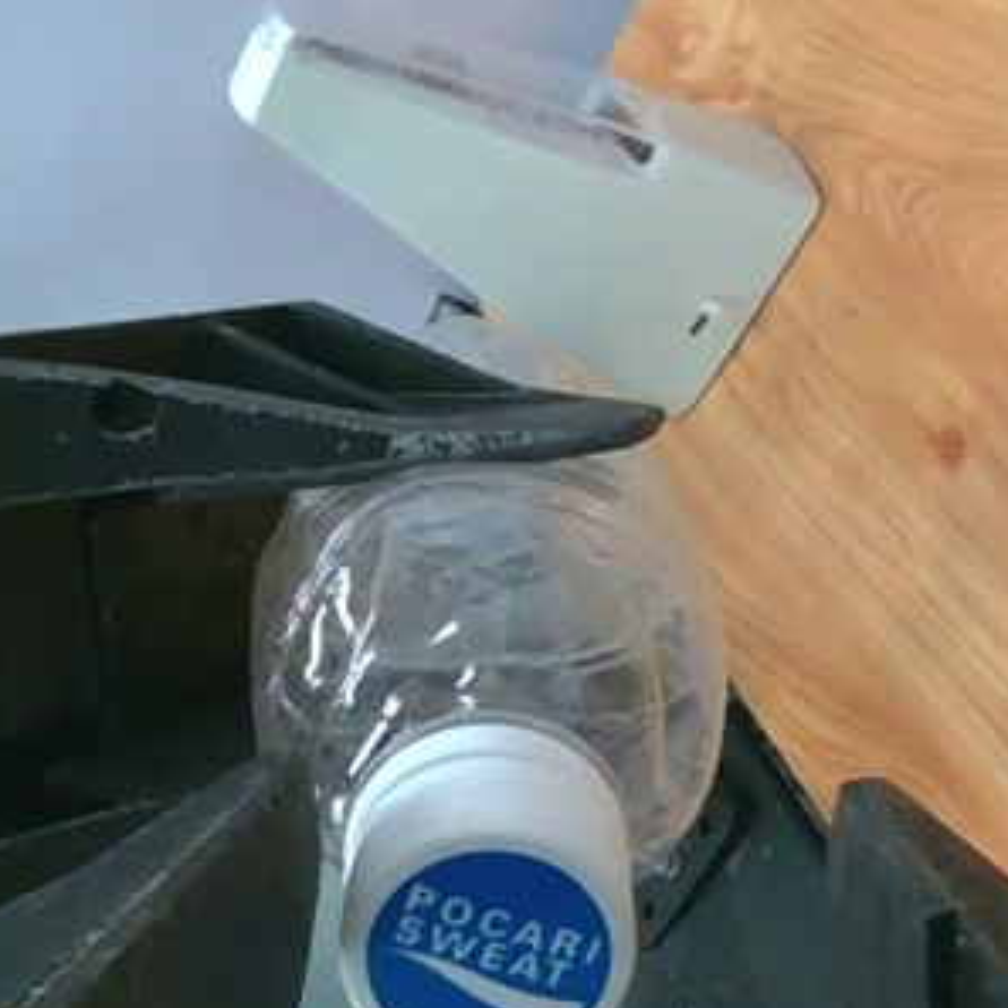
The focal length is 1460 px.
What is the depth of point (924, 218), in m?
0.494
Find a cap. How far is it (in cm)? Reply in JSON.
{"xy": [487, 840], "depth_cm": 14.1}
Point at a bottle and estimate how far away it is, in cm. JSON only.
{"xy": [487, 605], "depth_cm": 18.4}
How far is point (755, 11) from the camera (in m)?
0.609
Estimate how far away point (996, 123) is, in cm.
47.6
